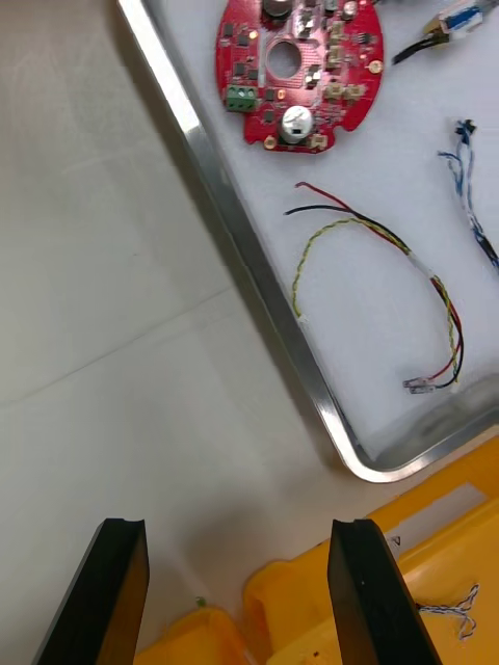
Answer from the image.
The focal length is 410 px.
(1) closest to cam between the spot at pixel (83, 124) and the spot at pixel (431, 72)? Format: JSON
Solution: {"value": "spot at pixel (83, 124)"}
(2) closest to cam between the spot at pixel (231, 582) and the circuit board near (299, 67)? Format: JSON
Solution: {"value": "circuit board near (299, 67)"}
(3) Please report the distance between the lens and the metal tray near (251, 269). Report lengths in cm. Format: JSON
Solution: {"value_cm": 22.6}
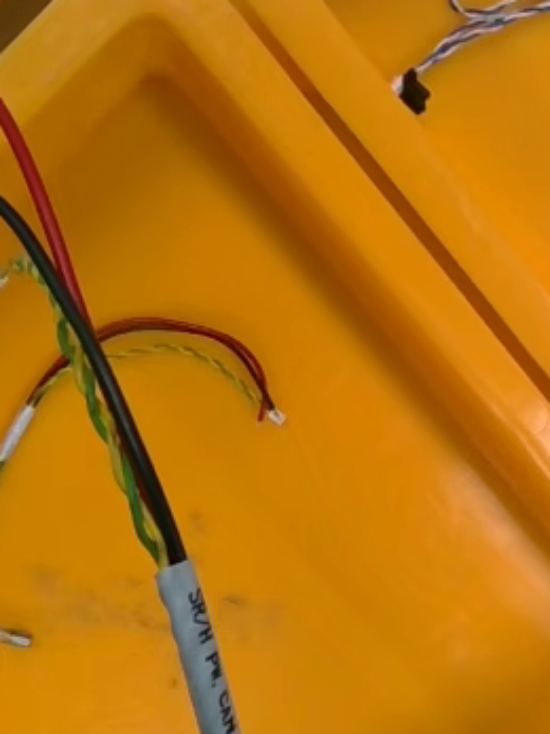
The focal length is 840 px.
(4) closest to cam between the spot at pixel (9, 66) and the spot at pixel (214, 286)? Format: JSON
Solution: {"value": "spot at pixel (9, 66)"}
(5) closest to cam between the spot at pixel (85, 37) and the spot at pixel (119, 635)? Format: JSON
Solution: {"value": "spot at pixel (85, 37)"}
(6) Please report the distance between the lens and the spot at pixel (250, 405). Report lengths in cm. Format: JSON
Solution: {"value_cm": 30.4}
